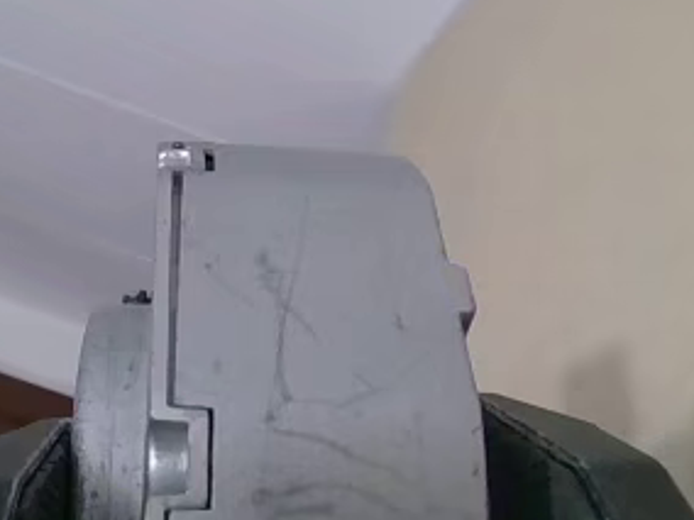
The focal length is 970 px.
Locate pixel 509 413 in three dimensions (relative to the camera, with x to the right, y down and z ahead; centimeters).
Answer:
(1.5, 1.4, 9.2)

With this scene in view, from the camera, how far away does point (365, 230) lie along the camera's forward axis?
9.8 centimetres

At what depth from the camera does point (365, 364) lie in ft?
0.284

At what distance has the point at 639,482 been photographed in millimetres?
77

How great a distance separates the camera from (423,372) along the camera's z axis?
8.8 cm

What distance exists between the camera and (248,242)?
93mm

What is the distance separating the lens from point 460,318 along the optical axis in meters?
0.093

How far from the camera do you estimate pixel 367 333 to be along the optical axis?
3.50 inches

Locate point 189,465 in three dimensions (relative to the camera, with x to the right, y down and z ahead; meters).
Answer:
(-0.013, 0.017, 0.078)

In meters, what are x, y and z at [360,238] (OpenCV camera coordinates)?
(0.001, -0.002, 0.097)

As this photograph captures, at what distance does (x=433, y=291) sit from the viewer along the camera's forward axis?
3.72 inches

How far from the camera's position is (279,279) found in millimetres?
91
